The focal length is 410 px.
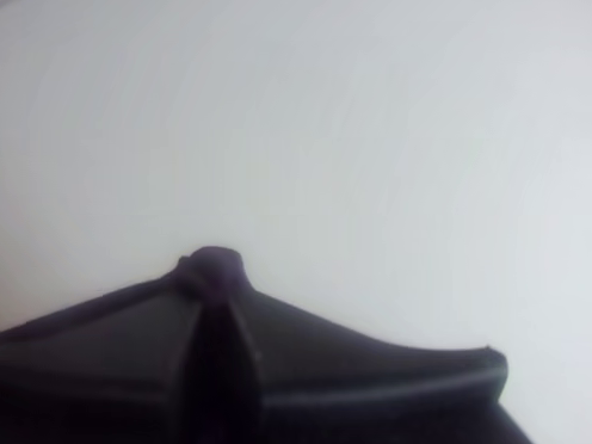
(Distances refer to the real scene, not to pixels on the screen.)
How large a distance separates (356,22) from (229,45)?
229mm

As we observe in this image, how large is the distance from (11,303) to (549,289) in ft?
3.618

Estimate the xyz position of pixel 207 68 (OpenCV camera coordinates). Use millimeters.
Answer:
(-153, -273, 681)

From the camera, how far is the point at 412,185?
633 millimetres

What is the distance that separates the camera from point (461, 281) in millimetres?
623

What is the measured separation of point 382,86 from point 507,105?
0.726 ft

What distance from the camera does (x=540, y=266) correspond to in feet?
1.966

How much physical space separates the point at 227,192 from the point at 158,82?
250 millimetres

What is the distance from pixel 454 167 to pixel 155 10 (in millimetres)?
626

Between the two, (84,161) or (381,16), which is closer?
(381,16)

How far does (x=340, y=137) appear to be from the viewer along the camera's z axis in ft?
2.128

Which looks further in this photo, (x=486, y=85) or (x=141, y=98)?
(x=141, y=98)

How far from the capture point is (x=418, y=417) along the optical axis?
4.2cm

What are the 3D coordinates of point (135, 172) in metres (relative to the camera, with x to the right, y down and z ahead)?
(-0.294, -0.090, 0.710)

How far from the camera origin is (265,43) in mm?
662

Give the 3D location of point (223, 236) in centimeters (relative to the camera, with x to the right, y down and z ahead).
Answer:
(-12.1, 2.6, 68.3)

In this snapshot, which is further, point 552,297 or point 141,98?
point 141,98

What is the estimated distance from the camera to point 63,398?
3.5 cm

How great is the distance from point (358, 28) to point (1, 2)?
0.946 m

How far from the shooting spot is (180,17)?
2.254 ft

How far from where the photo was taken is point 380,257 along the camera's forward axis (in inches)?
25.34
